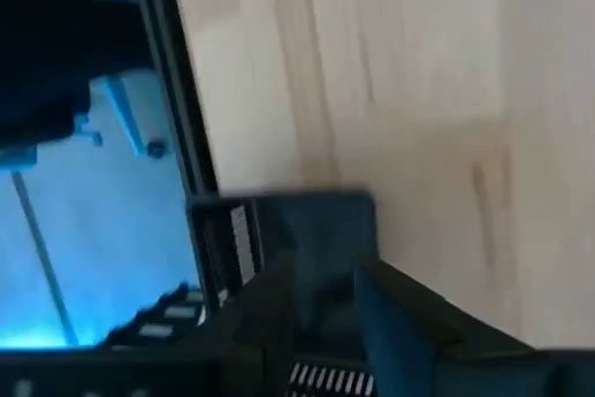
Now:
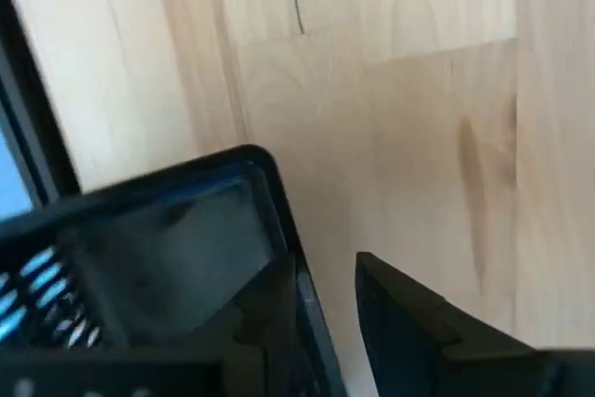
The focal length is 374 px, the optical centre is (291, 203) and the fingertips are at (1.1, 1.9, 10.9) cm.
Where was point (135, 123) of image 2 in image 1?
[263, 153]
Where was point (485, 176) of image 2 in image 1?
[491, 201]
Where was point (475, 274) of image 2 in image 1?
[487, 267]
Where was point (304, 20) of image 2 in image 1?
[374, 96]
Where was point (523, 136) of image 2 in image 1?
[514, 177]
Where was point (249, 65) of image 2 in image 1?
[339, 122]
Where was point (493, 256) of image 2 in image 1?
[499, 254]
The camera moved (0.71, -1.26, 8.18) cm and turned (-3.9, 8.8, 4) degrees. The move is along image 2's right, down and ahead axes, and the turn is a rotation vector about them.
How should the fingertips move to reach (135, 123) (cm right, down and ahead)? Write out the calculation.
Same point in image 1: (263, 153)
Lens distortion: small
Corrected for the turn = (263, 153) rotated by (3.9, -8.8, -4) degrees = (199, 129)
Parallax in x = 199 - 135 = 64 px
Pixels from centre = 199 - 291 = -92 px
Depth = (focal length * move right - pixels from centre * move ahead) / parallax = (374 * 0.71 - (-92) * 8.18) / 64 = (265.54 - (-752.56)) / 64 = 1018.1 / 64 = 15.9 cm
Right of the camera = (x - centre x) * depth / focal length = (135 - 291) * 15.9 / 374 = -6.6 cm
Down from the camera = (y - centre y) * depth / focal length = (123 - 203) * 15.9 / 374 = -3.4 cm
Offset = (right, down, depth) - fingertips = (-6.6, -3.4, 15.9) - (1.1, 1.9, 10.9) = (-7.7, -5.3, 5.0) cm
Is that point where the fingertips would close? no
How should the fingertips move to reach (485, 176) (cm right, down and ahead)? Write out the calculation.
Same point in image 1: (491, 201)
Lens distortion: small
Corrected for the turn = (491, 201) rotated by (3.9, -8.8, -4) degrees = (421, 165)
Parallax in x = 421 - 485 = -64 px
Pixels from centre = 421 - 291 = 130 px
Depth = (focal length * move right - pixels from centre * move ahead) / parallax = (374 * 0.71 - 130 * 8.18) / (-64) = (265.54 - 1063.4) / (-64) = -797.86 / (-64) = 12.5 cm
Right of the camera = (x - centre x) * depth / focal length = (485 - 291) * 12.5 / 374 = 6.5 cm
Down from the camera = (y - centre y) * depth / focal length = (176 - 203) * 12.5 / 374 = -0.9 cm
Offset = (right, down, depth) - fingertips = (6.5, -0.9, 12.5) - (1.1, 1.9, 10.9) = (5.4, -2.8, 1.6) cm
Is that point where the fingertips would close? no
